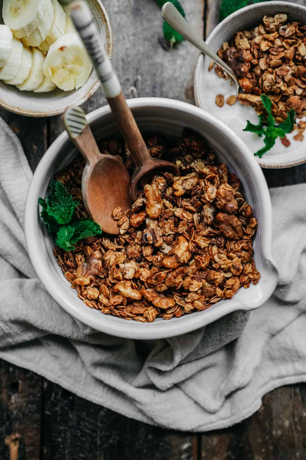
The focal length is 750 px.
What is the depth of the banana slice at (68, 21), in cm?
65.3
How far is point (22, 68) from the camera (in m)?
0.648
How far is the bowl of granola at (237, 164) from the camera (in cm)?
60.5
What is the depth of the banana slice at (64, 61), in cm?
64.6
